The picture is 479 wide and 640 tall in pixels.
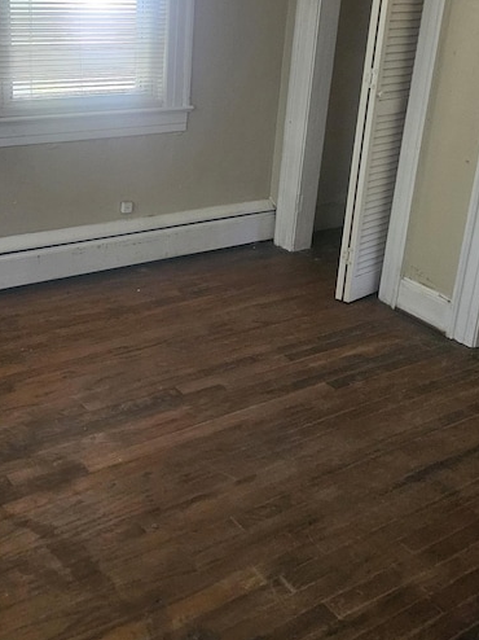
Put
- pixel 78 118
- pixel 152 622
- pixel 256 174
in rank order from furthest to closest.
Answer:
pixel 256 174, pixel 78 118, pixel 152 622

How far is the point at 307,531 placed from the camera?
7.70ft

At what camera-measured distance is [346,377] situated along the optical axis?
3.13 meters

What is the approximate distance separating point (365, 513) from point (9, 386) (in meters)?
1.36

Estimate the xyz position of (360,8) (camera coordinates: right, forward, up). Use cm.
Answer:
(70, 429, 180)

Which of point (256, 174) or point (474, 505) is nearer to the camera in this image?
point (474, 505)

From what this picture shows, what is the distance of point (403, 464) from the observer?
267 centimetres

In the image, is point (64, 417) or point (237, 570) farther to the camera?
point (64, 417)

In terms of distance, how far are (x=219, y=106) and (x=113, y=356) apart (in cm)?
157

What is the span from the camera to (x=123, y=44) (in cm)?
350

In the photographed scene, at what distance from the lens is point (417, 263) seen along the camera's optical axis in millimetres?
3591

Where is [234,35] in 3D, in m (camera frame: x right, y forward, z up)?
(-0.02, 3.82, 1.47)

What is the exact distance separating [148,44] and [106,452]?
2.05 m

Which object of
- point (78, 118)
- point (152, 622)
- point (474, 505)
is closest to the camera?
point (152, 622)

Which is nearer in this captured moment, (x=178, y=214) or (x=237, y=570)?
(x=237, y=570)

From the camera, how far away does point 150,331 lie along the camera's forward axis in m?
3.35

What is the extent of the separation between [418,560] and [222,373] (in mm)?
1080

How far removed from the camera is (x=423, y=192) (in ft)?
11.3

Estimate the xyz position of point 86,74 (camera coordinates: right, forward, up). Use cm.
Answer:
(-72, 344, 116)

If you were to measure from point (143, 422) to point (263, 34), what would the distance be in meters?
2.27

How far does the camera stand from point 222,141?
13.2 ft

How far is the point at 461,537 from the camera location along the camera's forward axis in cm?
239

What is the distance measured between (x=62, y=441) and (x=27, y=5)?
6.20 feet
